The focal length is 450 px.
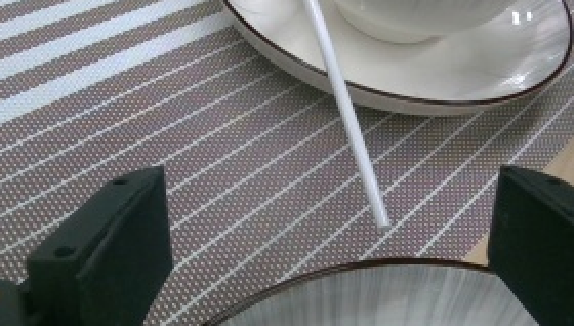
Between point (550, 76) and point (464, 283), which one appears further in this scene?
point (550, 76)

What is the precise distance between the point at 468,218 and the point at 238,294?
9.5 cm

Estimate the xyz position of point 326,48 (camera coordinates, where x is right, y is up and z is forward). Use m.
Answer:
(0.015, 0.043, 0.165)

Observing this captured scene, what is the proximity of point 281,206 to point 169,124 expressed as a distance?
5.8 centimetres

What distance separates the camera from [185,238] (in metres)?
0.153

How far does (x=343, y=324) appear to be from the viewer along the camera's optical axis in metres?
0.116

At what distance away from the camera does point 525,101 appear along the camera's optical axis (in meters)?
0.225

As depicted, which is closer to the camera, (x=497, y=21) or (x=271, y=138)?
(x=271, y=138)

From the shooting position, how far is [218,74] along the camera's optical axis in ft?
0.663

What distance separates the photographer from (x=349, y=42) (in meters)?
0.218

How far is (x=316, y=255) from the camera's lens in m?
0.157

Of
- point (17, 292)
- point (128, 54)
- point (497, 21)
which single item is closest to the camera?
point (17, 292)

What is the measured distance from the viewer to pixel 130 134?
0.575 ft

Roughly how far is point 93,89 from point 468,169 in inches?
6.42

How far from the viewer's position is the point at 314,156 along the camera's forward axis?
183 mm

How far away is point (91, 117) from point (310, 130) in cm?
8.9

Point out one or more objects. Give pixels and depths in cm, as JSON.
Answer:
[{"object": "single white chopstick", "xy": [335, 72], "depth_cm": 15.8}, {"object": "saucer", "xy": [468, 72], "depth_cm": 21.6}]

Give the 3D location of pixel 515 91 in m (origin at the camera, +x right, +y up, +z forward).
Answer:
(0.100, 0.031, 0.194)
